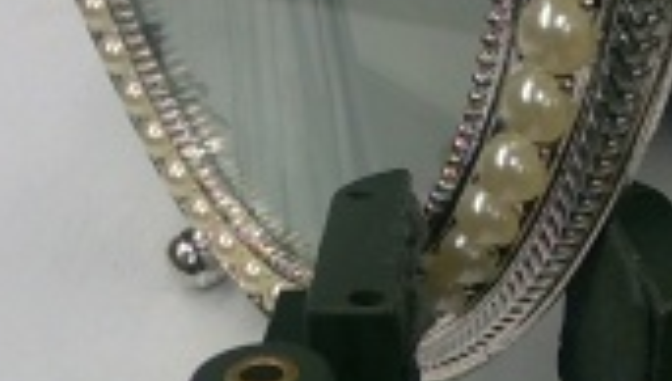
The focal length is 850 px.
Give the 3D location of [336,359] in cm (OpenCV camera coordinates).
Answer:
(0.0, 1.6, 7.9)

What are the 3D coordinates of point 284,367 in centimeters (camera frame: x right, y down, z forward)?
(-0.4, 1.6, 7.6)

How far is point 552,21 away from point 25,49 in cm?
21.1

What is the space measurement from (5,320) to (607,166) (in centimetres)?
14.5

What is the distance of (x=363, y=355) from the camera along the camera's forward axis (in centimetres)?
7.8

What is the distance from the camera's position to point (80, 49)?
251 millimetres

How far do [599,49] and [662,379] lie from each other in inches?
1.22

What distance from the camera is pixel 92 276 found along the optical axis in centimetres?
18.8

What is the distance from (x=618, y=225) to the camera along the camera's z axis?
8.9 cm

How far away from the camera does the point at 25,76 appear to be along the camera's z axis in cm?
24.9

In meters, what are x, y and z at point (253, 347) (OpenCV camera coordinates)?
(-0.007, 0.015, 0.079)

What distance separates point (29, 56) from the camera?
0.840 feet

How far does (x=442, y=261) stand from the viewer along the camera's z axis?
95mm

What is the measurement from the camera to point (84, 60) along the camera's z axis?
0.808 feet

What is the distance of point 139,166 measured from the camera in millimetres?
209
